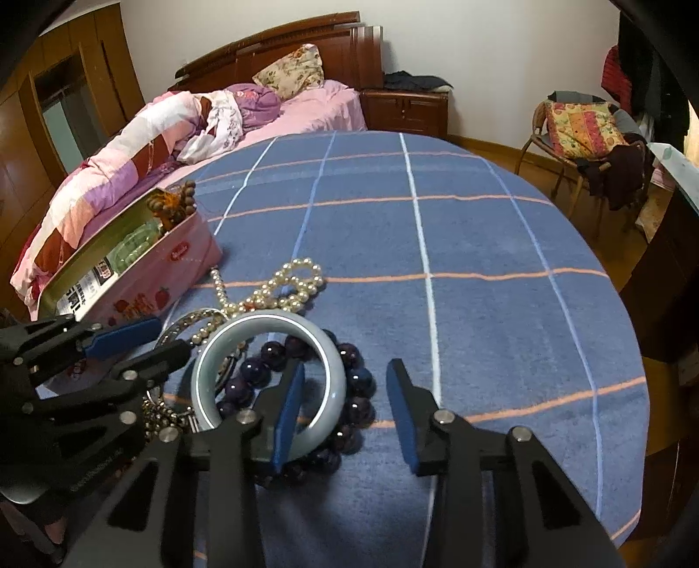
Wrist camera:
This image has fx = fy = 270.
**Question:** ok so the bed at pixel (x=184, y=131) and the blue checked cloth at pixel (x=481, y=245), which one is further away from the camera in this shot
**Answer:** The bed

**Question:** ok so the surface at (x=348, y=437) and the surface at (x=160, y=300), which one is further away from the camera in this shot
**Answer:** The surface at (x=160, y=300)

**Question:** ok so the surface at (x=316, y=218) and the pink tin box at pixel (x=184, y=267), which one is further away from the camera in this shot
**Answer:** The surface at (x=316, y=218)

**Question:** ok so the surface at (x=165, y=407) and the surface at (x=515, y=211), which one is further away from the camera in this shot
**Answer:** The surface at (x=515, y=211)

**Question:** ok so the surface at (x=462, y=351) and the surface at (x=167, y=137), which one is further away from the camera in this shot
**Answer:** The surface at (x=167, y=137)

**Question:** Length of the straight line joining the pink tin box at pixel (x=184, y=267) and the blue checked cloth at pixel (x=481, y=245)?
**Answer:** 21.7 cm

